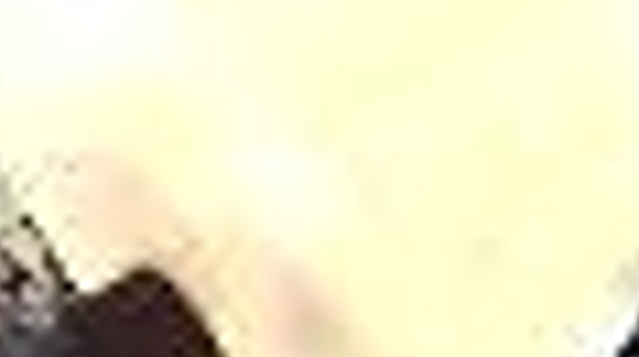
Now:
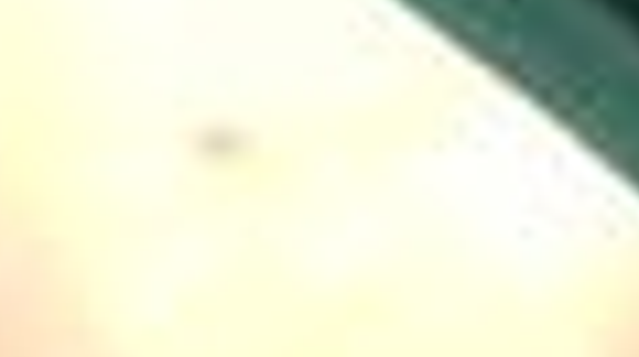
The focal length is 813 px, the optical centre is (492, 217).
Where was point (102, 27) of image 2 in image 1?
out of view
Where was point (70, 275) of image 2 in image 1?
out of view
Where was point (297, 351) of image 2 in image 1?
out of view
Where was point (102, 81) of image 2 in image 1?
out of view
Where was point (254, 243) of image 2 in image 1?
out of view
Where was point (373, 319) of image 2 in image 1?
out of view
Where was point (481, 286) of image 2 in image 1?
out of view
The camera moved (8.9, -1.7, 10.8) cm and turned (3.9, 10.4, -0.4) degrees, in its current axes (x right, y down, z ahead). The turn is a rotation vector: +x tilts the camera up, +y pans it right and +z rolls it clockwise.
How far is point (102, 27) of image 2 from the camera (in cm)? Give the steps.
In image 1: out of view, so can't triangulate
Depth ≈ 10.7 cm
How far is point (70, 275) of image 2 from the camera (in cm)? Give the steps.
In image 1: out of view, so can't triangulate
Depth ≈ 14.4 cm
